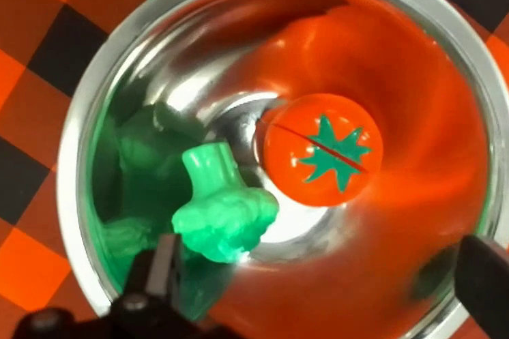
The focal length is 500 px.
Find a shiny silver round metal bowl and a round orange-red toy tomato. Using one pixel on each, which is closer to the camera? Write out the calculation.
Shiny silver round metal bowl: at (505, 153), depth ~ 20.1 cm
Round orange-red toy tomato: at (295, 164), depth ~ 23.7 cm
Comparison: 20.1 < 23.7
Answer: shiny silver round metal bowl
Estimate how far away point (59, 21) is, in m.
0.270
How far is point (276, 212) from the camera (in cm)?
25.8
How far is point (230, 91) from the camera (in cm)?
26.2
